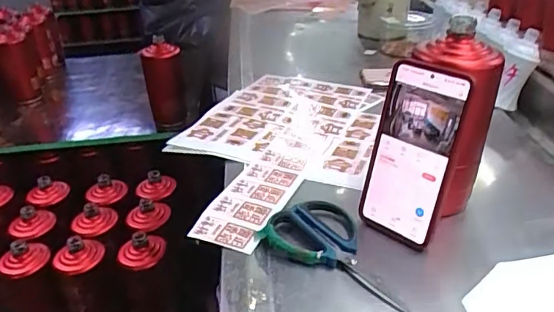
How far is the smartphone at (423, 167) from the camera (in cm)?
48.3
